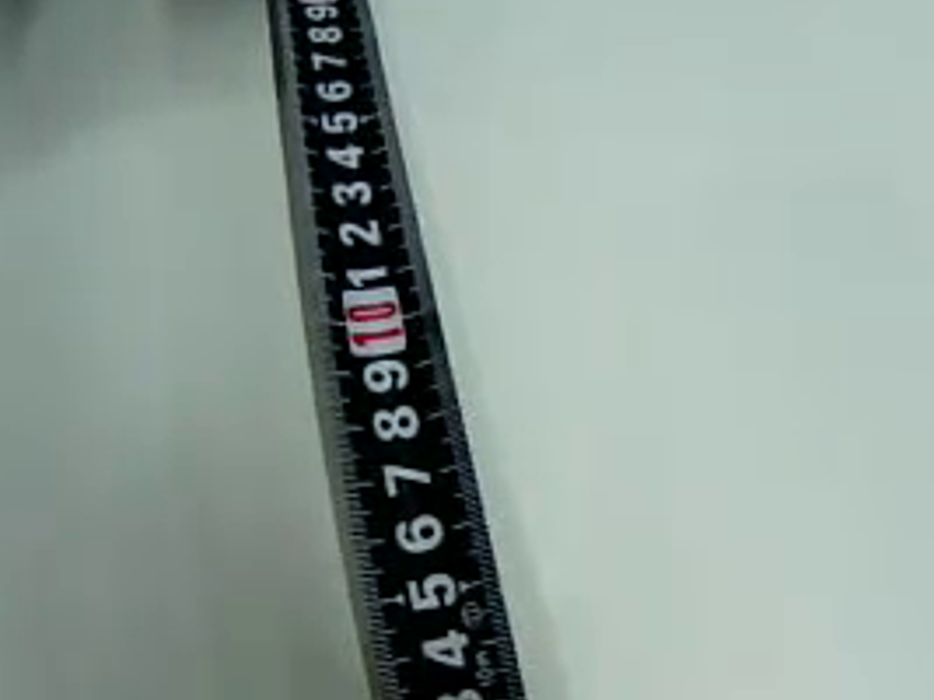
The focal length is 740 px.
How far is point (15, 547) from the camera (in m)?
0.142
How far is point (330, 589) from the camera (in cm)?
13.8
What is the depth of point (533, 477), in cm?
14.2
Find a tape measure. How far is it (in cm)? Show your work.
Position in the image: (414, 516)
Endpoints: (326, 438), (455, 409)
Size in pixels = √((455 - 326)² + (438 - 409)²) = 132 px
True size ≈ 2.3 cm
Distance = focal length · true size / size in pixels = 740 · 2.3 / 132 = 12.9 cm
